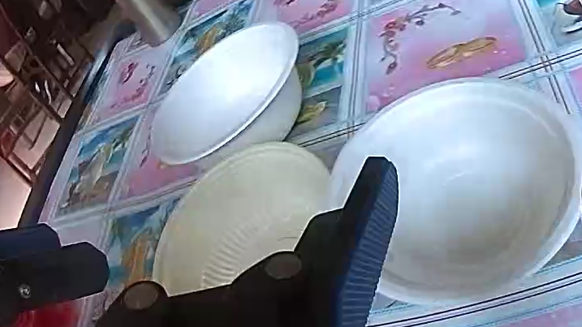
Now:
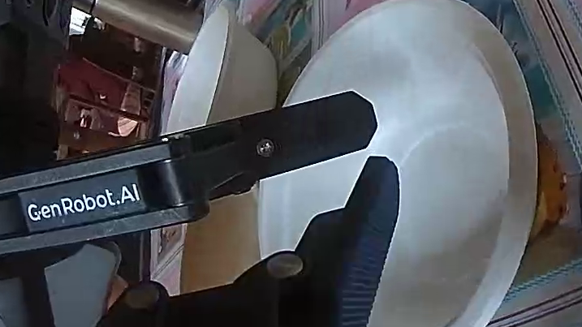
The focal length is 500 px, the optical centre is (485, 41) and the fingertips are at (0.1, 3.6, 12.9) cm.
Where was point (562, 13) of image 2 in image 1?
[578, 124]
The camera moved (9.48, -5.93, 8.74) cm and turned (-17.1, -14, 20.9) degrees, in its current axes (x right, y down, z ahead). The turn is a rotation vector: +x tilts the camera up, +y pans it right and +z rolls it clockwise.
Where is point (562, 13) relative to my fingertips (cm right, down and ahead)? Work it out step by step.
In image 1: (578, 124)
Lens distortion: small
Corrected for the turn = (578, 124) rotated by (17.1, 14, -20.9) degrees = (710, -89)
Shift in x = 710 - 562 = 148 px
Pixels from centre = 710 - 485 = 225 px
Depth = (focal length · move right - pixels from centre · move ahead) / shift = (500 · 9.48 - 225 · 8.74) / 148 = (4740 - 1966.5) / 148 = 2773.5 / 148 = 18.7 cm
Right of the camera = (x - centre x) · depth / focal length = (562 - 485) · 18.7 / 500 = 2.9 cm
Down from the camera = (y - centre y) · depth / focal length = (13 - 41) · 18.7 / 500 = -1.0 cm
From the fingertips = (right, down, depth) - fingertips = (2.9, -1.0, 18.7) - (0.1, 3.6, 12.9) = (2.8, -4.6, 5.8) cm
Is that point where the fingertips would close? no
